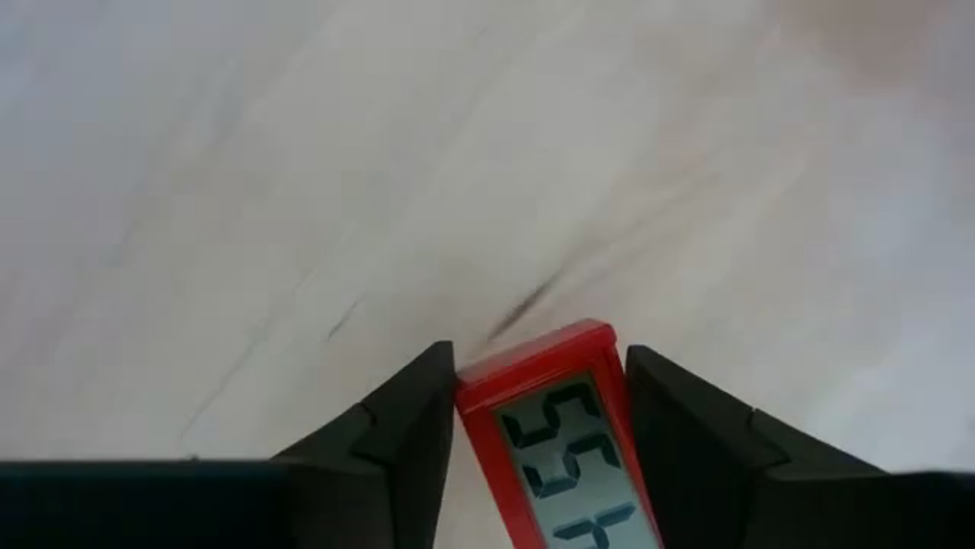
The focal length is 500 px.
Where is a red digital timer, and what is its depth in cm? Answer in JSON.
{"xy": [537, 349], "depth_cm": 10.0}
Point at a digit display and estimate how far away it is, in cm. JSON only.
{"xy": [556, 435], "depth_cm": 9.6}
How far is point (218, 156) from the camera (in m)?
0.137
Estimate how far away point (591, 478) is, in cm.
9.6
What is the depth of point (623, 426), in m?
0.097
